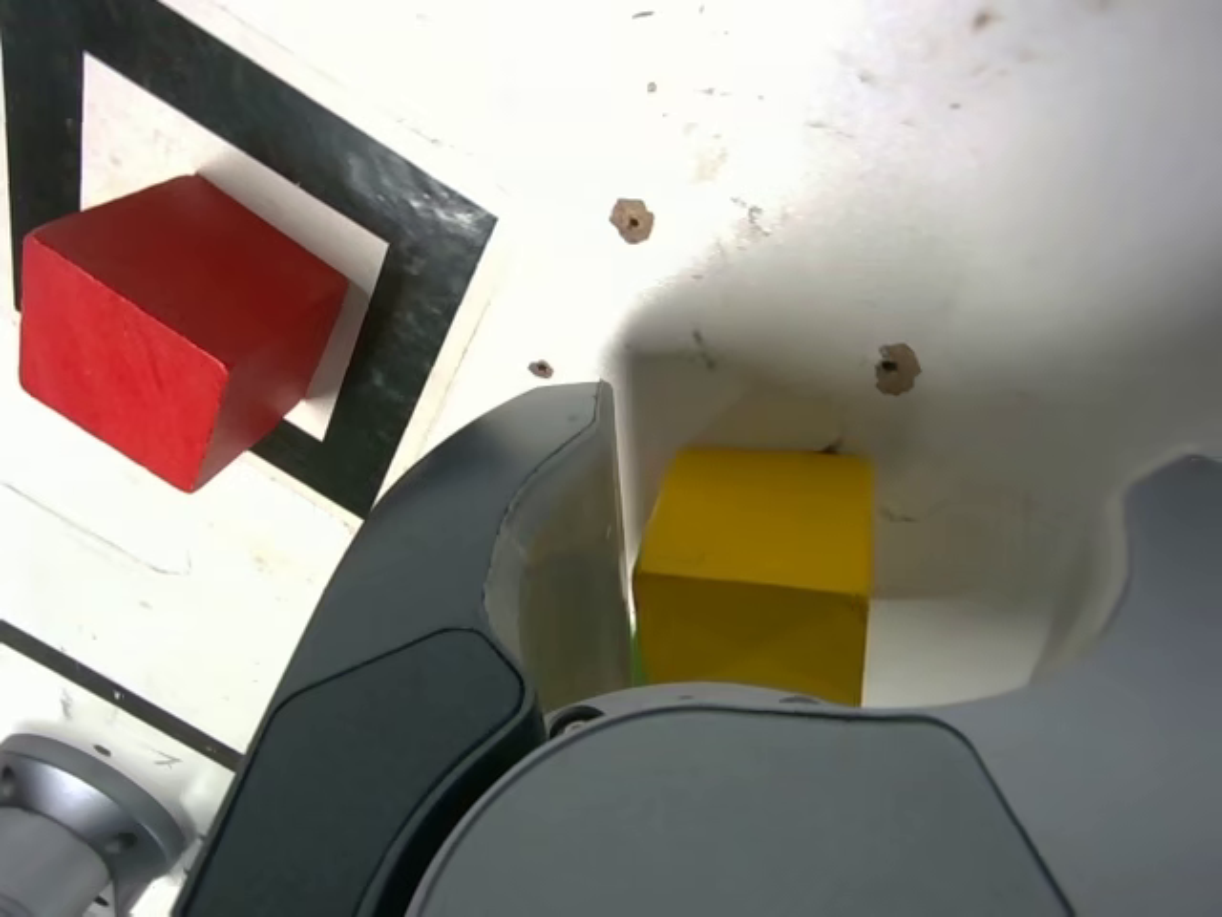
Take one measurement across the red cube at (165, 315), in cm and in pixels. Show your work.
Real span ≈ 5.5 cm
Edge pixels: (92, 432), (237, 203)
Span in pixels = √((237 − 92)² + (432 − 203)²) = 271 px
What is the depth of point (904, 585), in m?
0.164
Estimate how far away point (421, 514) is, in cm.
9.2
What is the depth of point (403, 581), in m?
0.082
